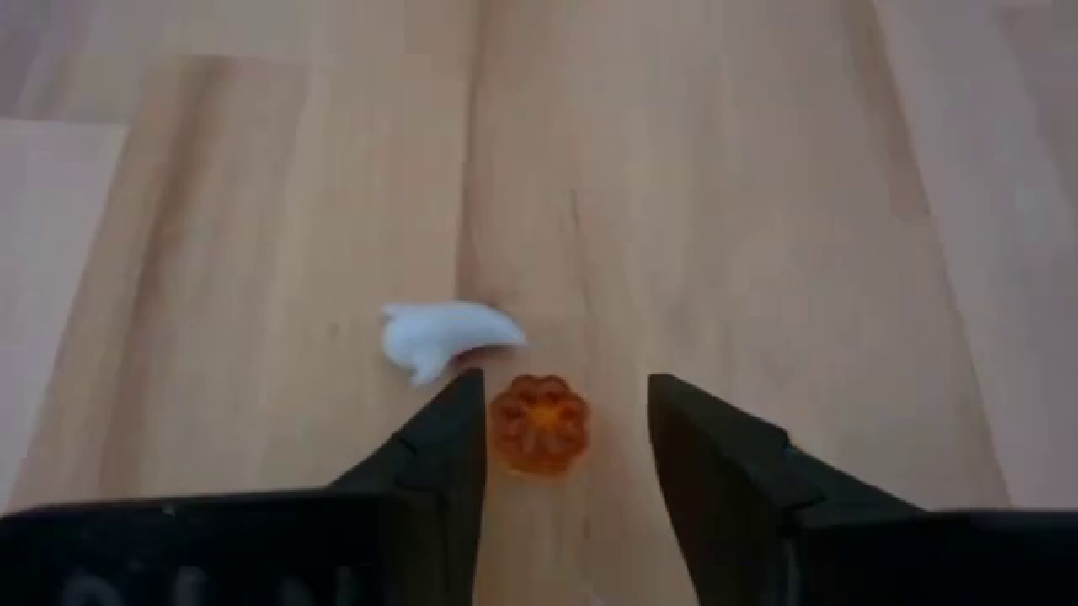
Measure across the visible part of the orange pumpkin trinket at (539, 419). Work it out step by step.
Physical size ~ 2.3 cm
Edge pixels: (539, 376), (539, 475)
Apparent size = 475 - 376 = 99 px
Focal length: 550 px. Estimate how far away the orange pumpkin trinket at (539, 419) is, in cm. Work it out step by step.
Distance from the camera = focal length * physical size / apparent size = 550 * 2.3 / 99 = 12.8 cm
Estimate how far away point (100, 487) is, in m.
0.120
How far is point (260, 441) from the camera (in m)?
0.126
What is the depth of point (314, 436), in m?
0.128
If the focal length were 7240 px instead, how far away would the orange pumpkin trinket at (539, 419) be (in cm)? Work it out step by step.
Distance from the camera = focal length * physical size / apparent size = 7240 * 2.3 / 99 = 168.2 cm
